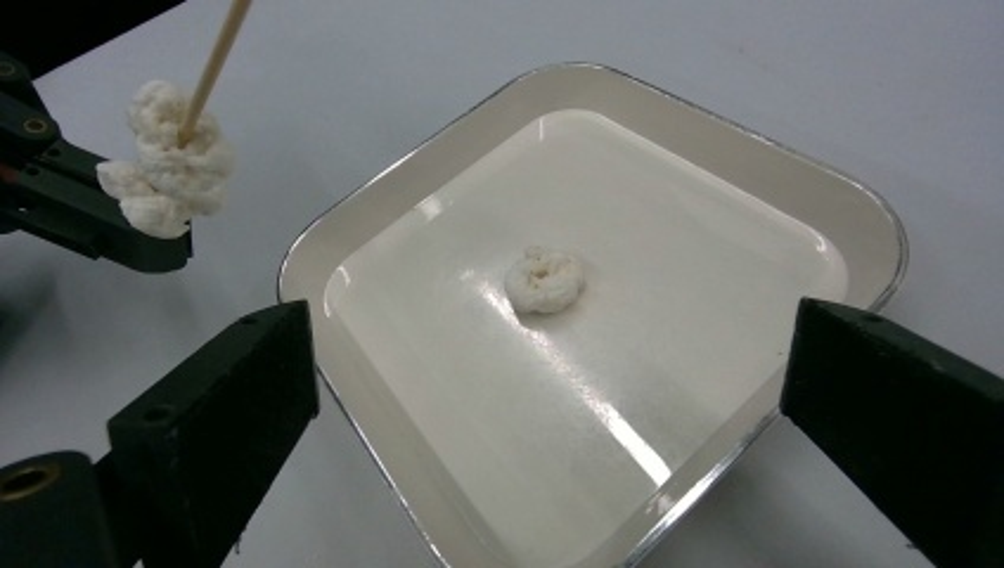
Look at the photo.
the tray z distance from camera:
14 cm
